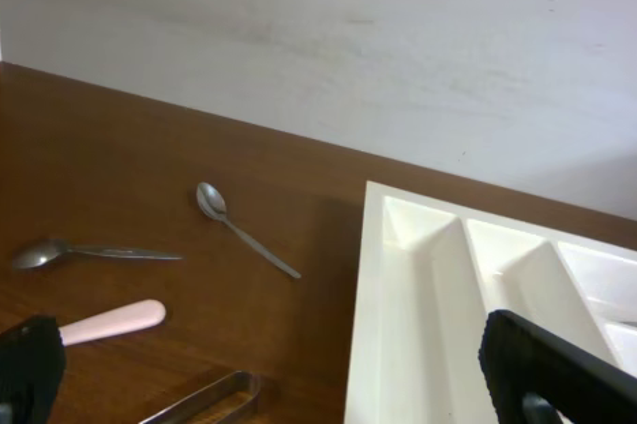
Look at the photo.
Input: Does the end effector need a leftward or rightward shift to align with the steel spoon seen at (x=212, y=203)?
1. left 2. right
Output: 1.
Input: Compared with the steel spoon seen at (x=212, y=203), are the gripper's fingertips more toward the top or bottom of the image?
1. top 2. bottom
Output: 2.
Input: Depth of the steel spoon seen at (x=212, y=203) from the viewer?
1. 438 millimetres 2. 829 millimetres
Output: 1.
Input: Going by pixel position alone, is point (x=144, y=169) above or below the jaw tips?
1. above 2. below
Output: 1.
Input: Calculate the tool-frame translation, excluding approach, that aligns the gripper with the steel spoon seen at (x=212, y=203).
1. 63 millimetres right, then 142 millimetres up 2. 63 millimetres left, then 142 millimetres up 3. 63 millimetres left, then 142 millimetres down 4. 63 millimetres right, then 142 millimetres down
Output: 3.
